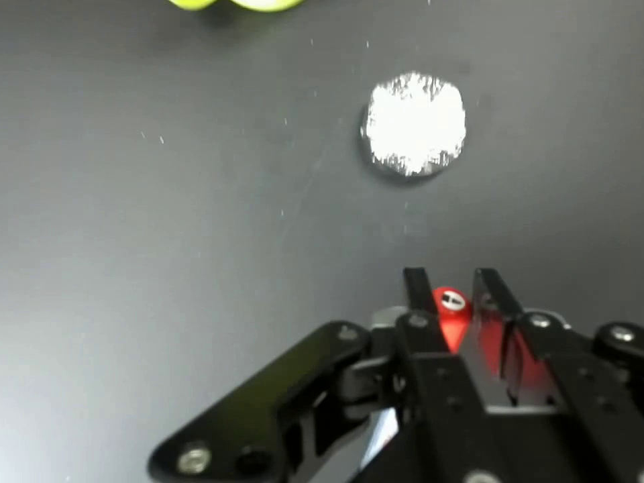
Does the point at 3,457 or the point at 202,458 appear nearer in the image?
the point at 202,458

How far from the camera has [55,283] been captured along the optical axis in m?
0.347

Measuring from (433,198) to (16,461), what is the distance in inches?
13.16

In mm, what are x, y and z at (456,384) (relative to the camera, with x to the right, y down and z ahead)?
(26, 27, 92)

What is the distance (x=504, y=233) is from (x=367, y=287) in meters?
0.110

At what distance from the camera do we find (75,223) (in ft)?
1.142

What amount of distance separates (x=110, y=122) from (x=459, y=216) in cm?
25.2

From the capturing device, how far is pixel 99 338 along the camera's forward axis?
34.7 cm

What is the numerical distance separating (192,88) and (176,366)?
19.3cm

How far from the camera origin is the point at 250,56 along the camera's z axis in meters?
0.353

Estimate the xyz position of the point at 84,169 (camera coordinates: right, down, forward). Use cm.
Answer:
(-15.9, -4.9, 34.9)

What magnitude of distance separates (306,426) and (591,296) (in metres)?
0.326

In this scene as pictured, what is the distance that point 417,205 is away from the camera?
13.90 inches

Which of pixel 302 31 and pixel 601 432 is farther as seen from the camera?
pixel 302 31

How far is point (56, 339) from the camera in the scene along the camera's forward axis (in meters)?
0.347

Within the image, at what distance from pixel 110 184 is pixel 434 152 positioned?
0.223 m

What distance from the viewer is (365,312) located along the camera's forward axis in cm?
35.0

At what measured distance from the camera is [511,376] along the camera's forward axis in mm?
130

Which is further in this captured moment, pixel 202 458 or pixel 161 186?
pixel 161 186

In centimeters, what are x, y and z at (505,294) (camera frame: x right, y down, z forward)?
(5.4, 1.6, 14.2)

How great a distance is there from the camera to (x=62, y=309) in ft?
1.139
